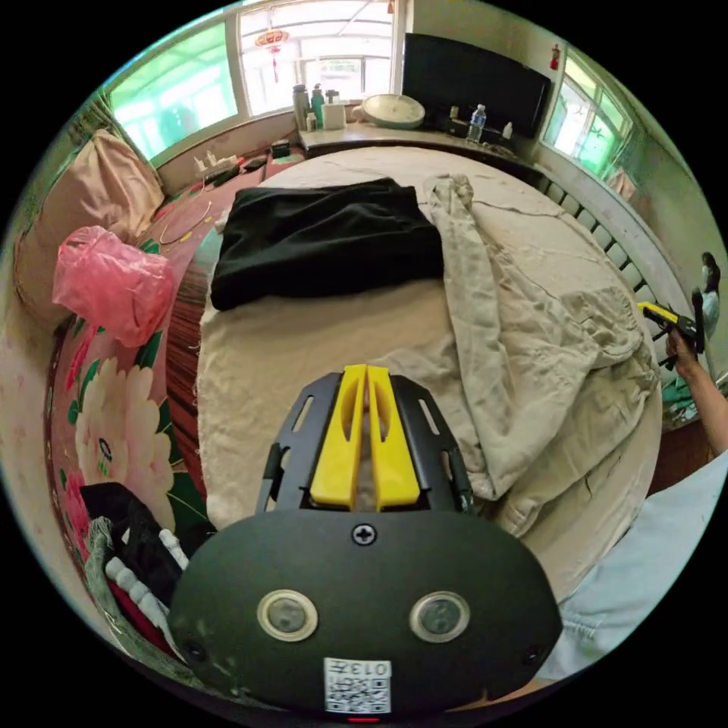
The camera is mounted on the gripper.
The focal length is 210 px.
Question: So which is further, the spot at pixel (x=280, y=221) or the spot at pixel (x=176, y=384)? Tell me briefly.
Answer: The spot at pixel (x=280, y=221), by depth.

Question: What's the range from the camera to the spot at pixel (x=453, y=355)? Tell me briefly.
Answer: Approximately 0.241 m.

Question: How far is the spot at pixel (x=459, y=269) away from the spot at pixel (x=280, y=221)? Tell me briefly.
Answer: approx 0.285 m

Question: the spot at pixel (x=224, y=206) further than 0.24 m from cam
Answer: yep

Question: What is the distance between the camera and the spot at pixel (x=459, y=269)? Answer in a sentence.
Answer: It's about 0.256 m away.

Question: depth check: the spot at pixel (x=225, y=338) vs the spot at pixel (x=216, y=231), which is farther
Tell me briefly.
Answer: Probably the spot at pixel (x=216, y=231).

